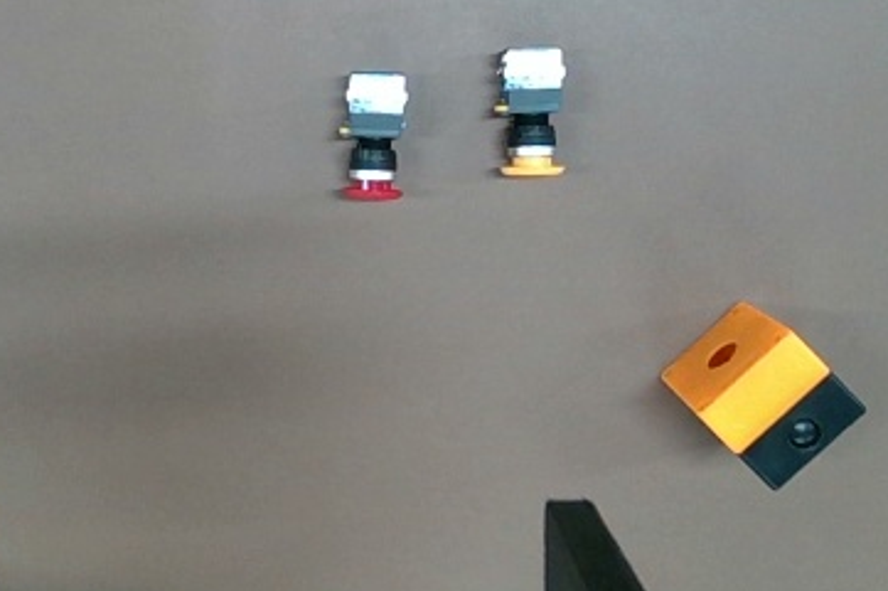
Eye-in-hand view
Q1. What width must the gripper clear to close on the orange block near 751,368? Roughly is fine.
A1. 70mm

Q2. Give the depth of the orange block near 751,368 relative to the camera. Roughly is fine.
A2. 535mm

